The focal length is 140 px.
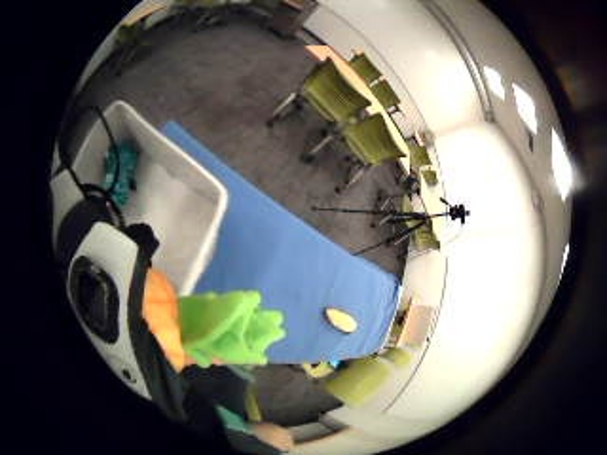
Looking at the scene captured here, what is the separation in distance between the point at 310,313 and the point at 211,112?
57.39 inches

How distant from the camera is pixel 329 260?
0.438 metres

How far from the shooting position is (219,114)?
86.1 centimetres

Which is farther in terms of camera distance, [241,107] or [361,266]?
[241,107]

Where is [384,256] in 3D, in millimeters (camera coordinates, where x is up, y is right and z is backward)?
(-476, 944, -1623)

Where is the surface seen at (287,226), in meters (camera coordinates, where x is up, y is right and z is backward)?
(-0.022, -0.059, -0.399)

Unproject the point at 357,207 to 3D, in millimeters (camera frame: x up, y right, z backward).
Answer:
(117, 515, -1451)

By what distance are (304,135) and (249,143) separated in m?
0.561

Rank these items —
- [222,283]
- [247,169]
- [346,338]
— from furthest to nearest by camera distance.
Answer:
1. [247,169]
2. [346,338]
3. [222,283]

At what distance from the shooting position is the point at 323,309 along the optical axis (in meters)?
0.404

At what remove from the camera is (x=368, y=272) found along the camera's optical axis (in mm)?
519

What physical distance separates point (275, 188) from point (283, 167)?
198mm

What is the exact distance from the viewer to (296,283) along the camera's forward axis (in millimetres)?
381

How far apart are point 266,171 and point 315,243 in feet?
2.630

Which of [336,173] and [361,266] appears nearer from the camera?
[361,266]

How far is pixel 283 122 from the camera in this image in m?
1.179

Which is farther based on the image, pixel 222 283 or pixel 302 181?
pixel 302 181

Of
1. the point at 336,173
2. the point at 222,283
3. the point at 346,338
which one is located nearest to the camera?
the point at 222,283

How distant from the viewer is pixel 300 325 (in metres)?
0.365

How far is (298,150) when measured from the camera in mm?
1200

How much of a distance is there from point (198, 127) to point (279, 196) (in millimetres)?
837

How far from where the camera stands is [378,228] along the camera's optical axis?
5.205 feet

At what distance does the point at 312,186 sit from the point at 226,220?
3.126 feet
